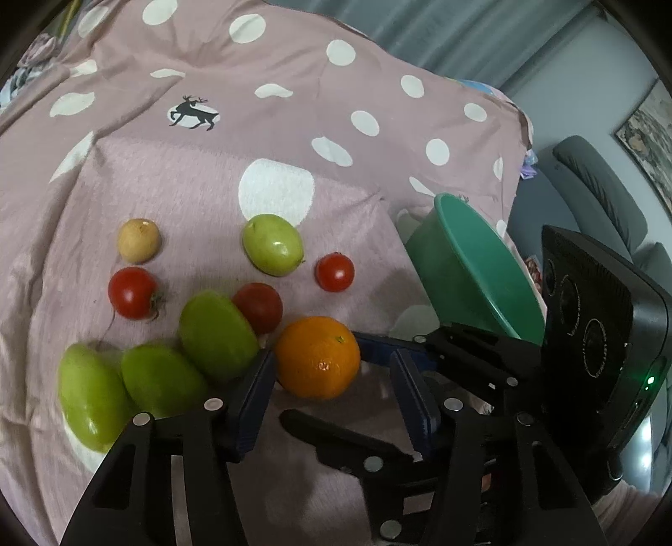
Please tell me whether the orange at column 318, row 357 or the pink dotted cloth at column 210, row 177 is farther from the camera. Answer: the pink dotted cloth
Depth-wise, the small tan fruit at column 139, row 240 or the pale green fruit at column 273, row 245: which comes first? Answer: the small tan fruit
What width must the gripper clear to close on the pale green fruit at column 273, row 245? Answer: 4.5 cm
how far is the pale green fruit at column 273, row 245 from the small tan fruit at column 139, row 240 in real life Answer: 8.4 cm
